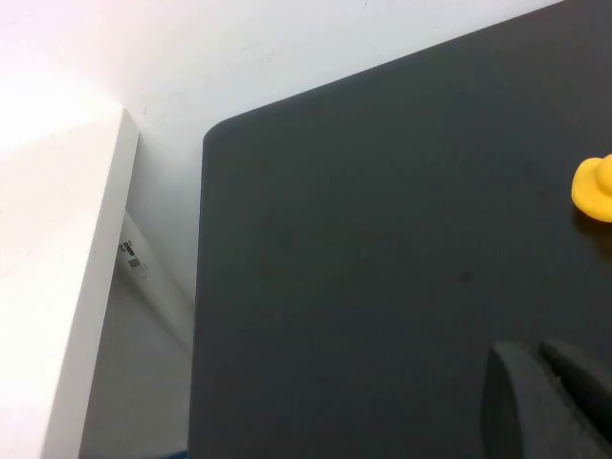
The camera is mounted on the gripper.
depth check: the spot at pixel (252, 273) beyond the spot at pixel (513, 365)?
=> yes
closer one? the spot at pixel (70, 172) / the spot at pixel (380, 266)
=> the spot at pixel (380, 266)
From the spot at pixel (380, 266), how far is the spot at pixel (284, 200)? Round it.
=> 13 cm
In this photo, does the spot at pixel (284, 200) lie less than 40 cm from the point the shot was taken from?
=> no
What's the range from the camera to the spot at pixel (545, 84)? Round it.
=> 52 cm
